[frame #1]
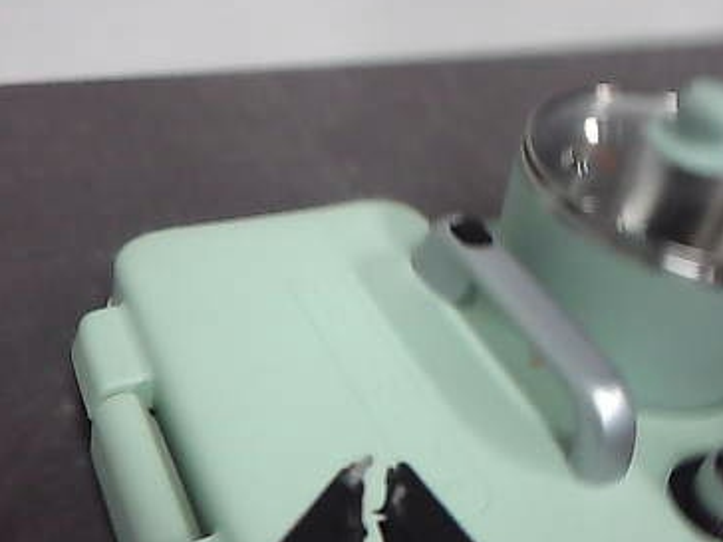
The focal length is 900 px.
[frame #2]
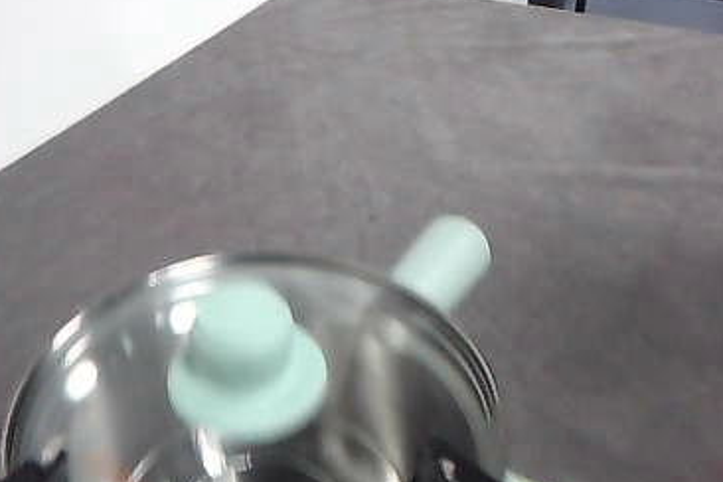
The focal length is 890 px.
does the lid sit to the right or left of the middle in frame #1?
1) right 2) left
1
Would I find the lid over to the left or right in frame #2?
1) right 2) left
2
